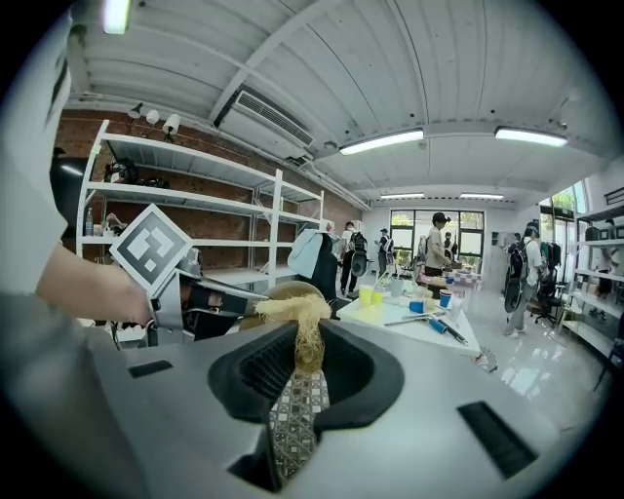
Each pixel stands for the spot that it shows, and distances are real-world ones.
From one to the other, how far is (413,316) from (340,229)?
4.06 metres

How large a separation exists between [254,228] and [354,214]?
12.833 feet

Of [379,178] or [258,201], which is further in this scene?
[379,178]

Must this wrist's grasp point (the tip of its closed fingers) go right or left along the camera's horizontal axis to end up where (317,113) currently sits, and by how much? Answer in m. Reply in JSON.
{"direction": "right", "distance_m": 0.114}

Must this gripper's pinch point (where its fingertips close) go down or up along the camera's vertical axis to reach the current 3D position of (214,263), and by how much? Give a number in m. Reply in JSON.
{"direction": "down", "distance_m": 0.189}

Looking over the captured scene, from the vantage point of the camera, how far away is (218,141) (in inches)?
67.31

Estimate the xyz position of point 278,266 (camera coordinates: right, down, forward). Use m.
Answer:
(-0.537, 0.336, 2.459)

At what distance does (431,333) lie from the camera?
42.9 centimetres

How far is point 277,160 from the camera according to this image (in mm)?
2424

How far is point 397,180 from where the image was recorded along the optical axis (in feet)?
11.04

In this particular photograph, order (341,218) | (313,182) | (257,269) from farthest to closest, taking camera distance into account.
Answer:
1. (341,218)
2. (313,182)
3. (257,269)

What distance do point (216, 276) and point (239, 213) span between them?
1017 millimetres

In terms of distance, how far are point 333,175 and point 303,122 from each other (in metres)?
2.04

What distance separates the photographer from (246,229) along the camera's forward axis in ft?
7.28

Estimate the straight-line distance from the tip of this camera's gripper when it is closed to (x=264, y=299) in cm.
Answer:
9.3

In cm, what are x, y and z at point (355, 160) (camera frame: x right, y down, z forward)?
(99.9, -190.5, 289.2)

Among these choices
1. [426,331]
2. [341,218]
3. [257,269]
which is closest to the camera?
[426,331]

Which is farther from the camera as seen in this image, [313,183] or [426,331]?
[313,183]

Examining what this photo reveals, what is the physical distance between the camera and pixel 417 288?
2.691 feet

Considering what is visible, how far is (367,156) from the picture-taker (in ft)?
8.75

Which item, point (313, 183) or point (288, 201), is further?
point (313, 183)

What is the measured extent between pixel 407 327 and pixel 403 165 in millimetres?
3498

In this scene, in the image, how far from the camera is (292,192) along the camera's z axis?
2.26m

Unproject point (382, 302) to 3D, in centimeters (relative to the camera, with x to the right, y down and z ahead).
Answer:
(40.9, 31.5, 75.1)

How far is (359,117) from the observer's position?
5.471ft

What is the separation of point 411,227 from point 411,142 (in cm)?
311.9

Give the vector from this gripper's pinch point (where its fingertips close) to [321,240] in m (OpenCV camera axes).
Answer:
(0.094, -0.104, 1.023)
